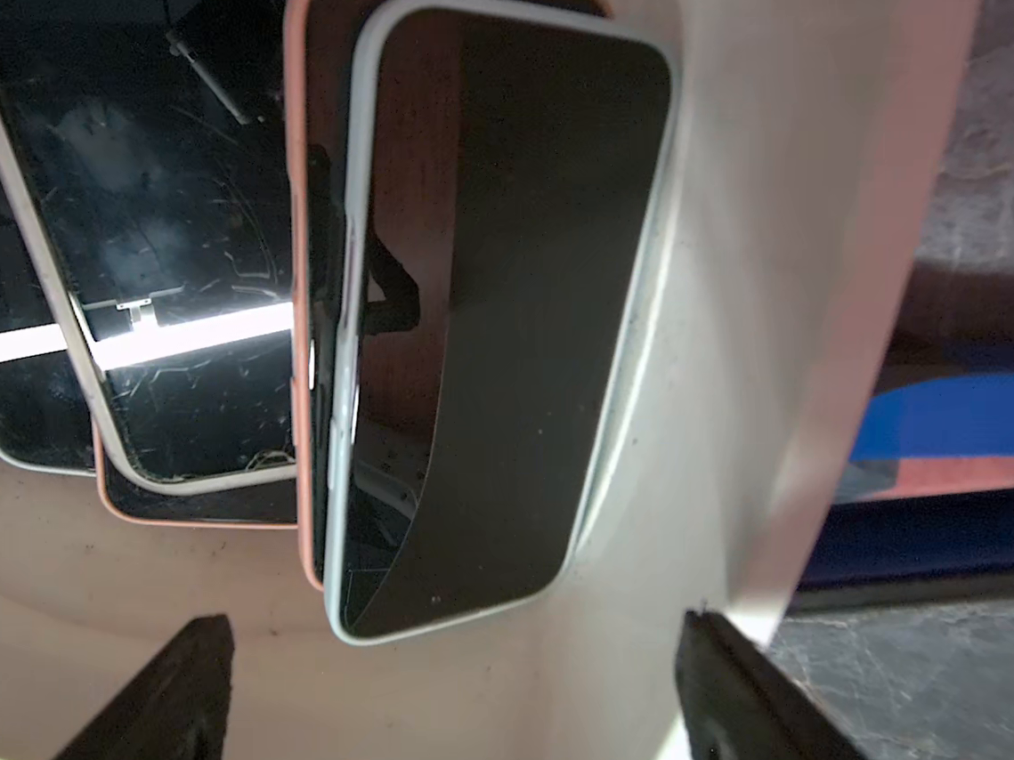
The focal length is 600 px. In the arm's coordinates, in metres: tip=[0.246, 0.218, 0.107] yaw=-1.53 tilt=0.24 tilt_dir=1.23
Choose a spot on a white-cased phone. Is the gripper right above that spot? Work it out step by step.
White-cased phone: pixel (510, 308)
Where the gripper would land: (510, 412)
Offset right in the picture ~ -0.001 m
Offset up in the picture ~ 0.028 m
Picture right, in the arm's axes = (cos(yaw), sin(yaw)) = (cos(-1.53), sin(-1.53)) = (0.041, -0.999)
Picture up, in the arm's axes = (-sin(yaw), cos(yaw)) = (0.999, 0.041)
Move = offset right * picture right + offset up * picture up = -0.001 * (0.041, -0.999) + 0.028 * (0.999, 0.041) = (0.028, 0.002) m
New position = tip + move = (0.246, 0.218) + (0.028, 0.002) = (0.274, 0.220) m
Distance to move = sqrt(0.028**2 + 0.002**2) = 0.028 m
Lined up (within 0.02 m)? 0.028 >= 0.02, so no
